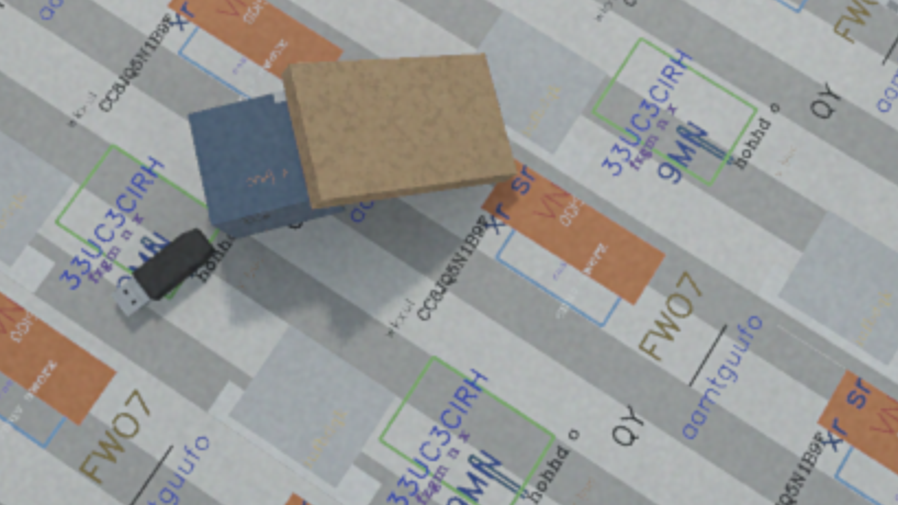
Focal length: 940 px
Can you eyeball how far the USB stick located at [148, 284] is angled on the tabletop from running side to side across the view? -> 39 degrees
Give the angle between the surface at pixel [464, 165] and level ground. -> 30 degrees
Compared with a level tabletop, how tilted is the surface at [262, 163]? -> 0 degrees
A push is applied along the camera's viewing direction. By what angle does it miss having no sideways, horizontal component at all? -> 7 degrees
